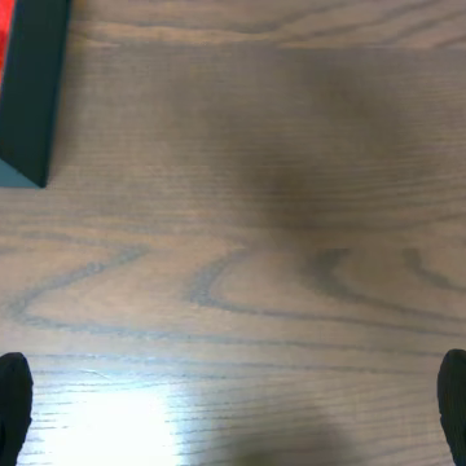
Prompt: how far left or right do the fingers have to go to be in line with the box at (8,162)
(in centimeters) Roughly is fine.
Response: left 14

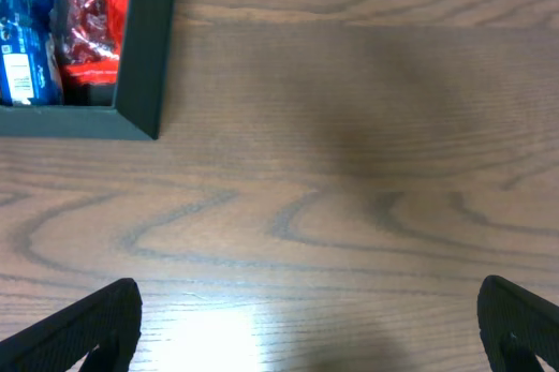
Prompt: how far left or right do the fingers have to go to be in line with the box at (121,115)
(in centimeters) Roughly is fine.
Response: left 14

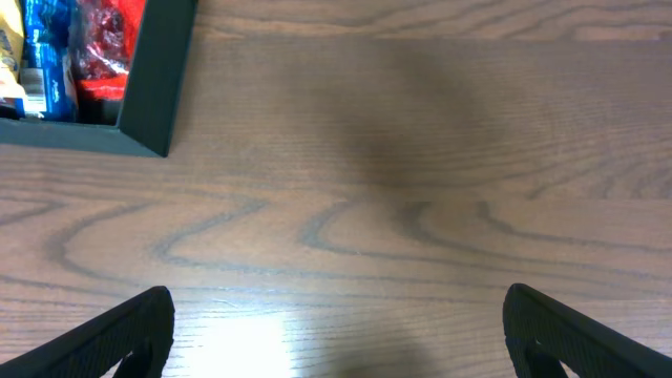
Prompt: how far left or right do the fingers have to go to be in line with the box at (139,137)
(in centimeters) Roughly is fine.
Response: left 16

